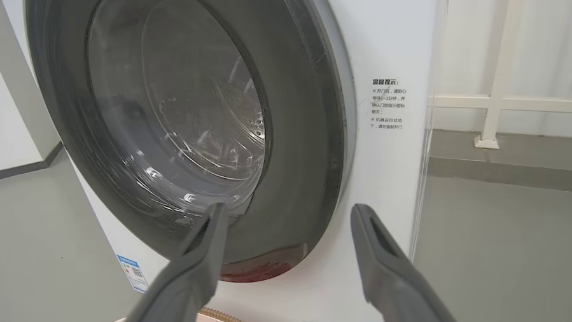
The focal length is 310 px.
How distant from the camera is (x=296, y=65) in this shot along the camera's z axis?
25.6 centimetres

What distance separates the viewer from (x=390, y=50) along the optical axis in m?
0.256

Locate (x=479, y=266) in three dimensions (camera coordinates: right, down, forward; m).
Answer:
(0.414, 0.226, 0.677)

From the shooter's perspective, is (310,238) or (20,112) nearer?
(310,238)

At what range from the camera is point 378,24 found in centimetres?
25.1

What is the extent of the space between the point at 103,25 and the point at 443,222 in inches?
32.84

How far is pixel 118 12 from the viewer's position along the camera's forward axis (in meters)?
0.364

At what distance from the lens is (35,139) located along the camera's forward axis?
1553 millimetres

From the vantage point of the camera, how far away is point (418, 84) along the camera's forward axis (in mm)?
259

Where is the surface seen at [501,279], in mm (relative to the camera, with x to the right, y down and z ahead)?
(439, 241, 642)

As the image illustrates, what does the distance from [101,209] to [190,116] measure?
0.946 ft

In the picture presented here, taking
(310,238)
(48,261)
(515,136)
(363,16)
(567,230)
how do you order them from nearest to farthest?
(363,16) → (310,238) → (567,230) → (48,261) → (515,136)

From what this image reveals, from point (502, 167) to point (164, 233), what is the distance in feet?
3.107

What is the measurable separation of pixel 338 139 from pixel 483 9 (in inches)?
36.35

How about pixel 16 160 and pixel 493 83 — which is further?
pixel 16 160

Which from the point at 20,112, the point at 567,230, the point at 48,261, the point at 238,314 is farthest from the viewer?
the point at 20,112

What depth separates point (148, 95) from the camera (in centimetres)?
46.2

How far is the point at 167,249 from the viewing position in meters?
0.457

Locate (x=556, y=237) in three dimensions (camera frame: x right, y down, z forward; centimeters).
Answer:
(63.0, 17.7, 73.0)

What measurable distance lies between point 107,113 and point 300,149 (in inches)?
12.63

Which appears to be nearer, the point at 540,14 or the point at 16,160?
the point at 540,14

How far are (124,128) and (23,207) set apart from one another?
3.425 feet

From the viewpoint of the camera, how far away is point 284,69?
0.268 metres
